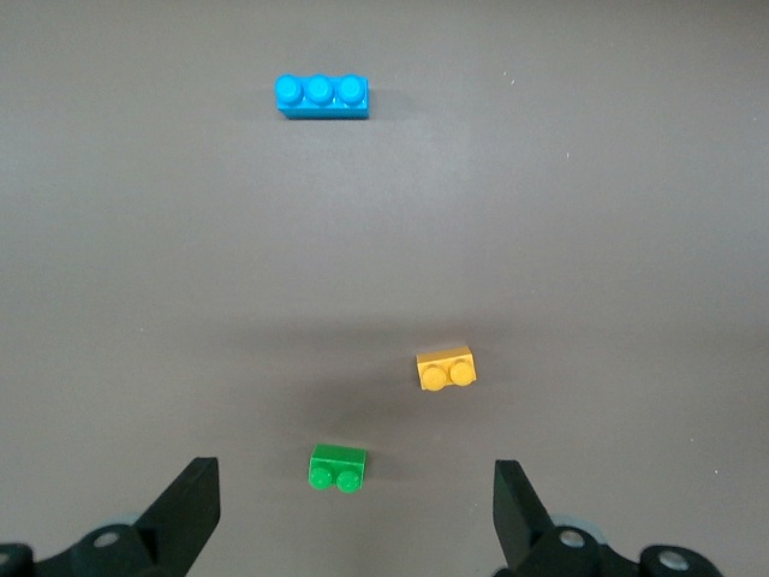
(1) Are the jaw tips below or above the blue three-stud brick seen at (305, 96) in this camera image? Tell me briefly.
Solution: In the camera image, the jaw tips are below the blue three-stud brick seen at (305, 96).
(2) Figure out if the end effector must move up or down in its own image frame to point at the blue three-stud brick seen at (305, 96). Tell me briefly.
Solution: Camera frame says up.
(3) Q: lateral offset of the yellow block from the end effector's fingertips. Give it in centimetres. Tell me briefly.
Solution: From here, 6.8 cm to the right.
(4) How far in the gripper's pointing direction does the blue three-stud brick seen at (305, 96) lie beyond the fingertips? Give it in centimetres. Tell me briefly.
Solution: 33.5 cm ahead.
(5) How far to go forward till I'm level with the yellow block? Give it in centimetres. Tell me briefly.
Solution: The yellow block: 34.2 cm.
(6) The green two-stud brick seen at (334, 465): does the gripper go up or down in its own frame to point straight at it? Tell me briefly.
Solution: It's down.
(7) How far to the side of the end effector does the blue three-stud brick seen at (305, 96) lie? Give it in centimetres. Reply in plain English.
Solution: 7.5 cm to the left to line up with the blue three-stud brick seen at (305, 96).
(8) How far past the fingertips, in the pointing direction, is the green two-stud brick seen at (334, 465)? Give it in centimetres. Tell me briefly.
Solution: Roughly 35.7 cm.
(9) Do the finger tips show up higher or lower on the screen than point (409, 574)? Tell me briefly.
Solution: The finger tips are higher in the picture.
